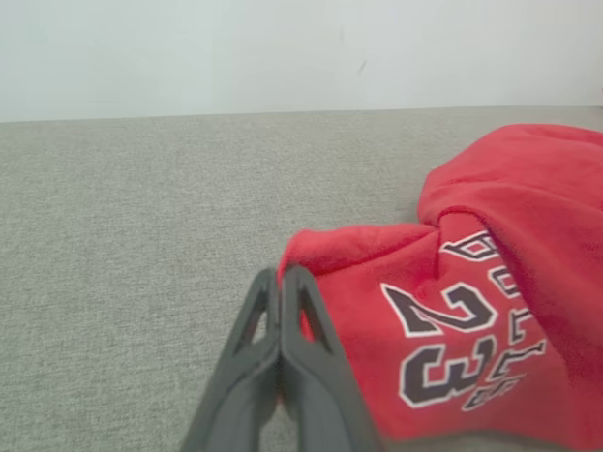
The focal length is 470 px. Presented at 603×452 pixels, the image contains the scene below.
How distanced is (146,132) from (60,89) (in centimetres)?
23.1

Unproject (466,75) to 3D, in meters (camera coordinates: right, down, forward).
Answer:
(0.223, -0.204, 0.666)

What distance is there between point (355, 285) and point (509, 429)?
0.105 metres

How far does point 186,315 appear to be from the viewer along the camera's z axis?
0.205 metres

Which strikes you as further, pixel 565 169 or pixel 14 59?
pixel 14 59

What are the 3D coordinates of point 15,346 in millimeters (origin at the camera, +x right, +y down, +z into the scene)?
(-120, 50, 183)

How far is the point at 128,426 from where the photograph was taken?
0.162 metres

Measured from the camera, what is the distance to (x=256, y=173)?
31.4 centimetres

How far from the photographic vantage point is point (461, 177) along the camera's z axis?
221 mm

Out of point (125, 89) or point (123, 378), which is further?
point (125, 89)

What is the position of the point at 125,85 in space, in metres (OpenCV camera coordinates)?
(-0.207, -0.165, 0.548)

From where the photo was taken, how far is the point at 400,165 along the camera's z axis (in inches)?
13.39

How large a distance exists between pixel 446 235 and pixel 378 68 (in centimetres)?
52.3

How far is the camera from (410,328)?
0.117 metres

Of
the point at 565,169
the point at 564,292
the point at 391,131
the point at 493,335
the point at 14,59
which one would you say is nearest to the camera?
the point at 493,335

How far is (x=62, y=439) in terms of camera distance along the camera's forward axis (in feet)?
0.509

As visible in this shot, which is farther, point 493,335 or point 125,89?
point 125,89

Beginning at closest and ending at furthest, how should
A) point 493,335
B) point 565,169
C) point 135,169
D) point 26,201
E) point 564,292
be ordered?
point 493,335, point 564,292, point 565,169, point 26,201, point 135,169

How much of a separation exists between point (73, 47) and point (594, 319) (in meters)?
0.549

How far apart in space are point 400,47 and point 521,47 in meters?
0.180

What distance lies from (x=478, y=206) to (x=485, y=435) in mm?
89

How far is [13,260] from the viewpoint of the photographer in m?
0.224

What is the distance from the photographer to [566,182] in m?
0.216
